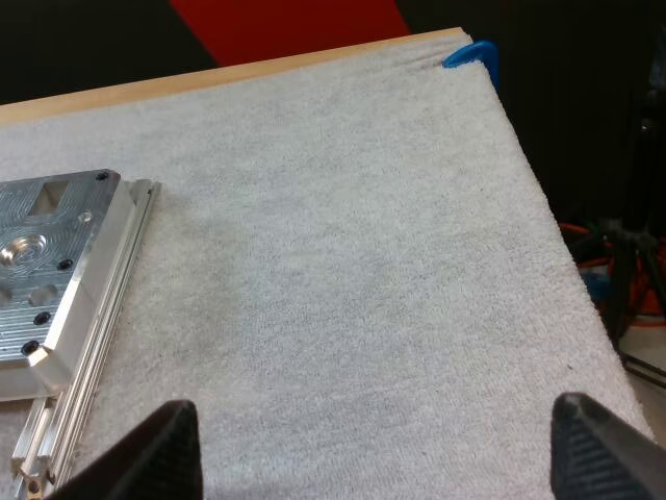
1. Which is further off, the surface at [645, 447] or the surface at [382, 410]?
The surface at [382, 410]
2. The surface at [10, 290] is how far from the camera, in mm?
413 millimetres
3. i need the depth for the surface at [48, 291]
Use mm.
406 millimetres
4. Give me the depth of the surface at [502, 222]. Use mm.
473 millimetres
5. what is distance of the surface at [401, 308] to the camera
Use mm.
427 millimetres
6. What's the straight distance from the surface at [298, 320] over to the surface at [401, 308], in mm?
71 millimetres
7. How long would a straight line from the surface at [48, 291] to the surface at [502, 222] be, in mm?
317 millimetres
